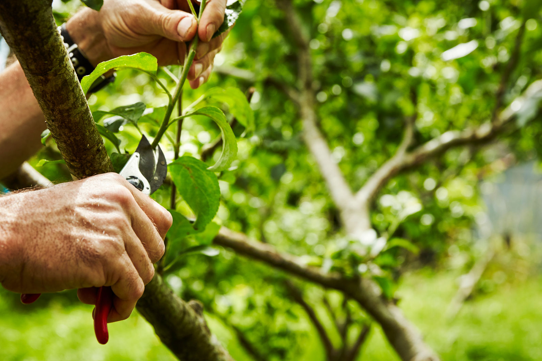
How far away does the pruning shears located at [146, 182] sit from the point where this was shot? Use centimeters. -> 48.4 cm
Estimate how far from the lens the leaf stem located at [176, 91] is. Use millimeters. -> 476 mm
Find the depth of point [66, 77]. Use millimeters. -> 401 mm
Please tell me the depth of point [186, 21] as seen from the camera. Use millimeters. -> 495 mm
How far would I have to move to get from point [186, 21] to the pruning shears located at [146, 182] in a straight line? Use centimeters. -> 15.2 cm
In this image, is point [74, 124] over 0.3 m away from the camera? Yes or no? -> Yes
